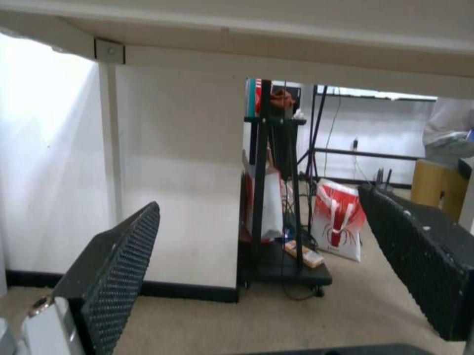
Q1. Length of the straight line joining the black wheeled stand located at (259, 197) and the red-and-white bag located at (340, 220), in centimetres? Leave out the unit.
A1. 58.4

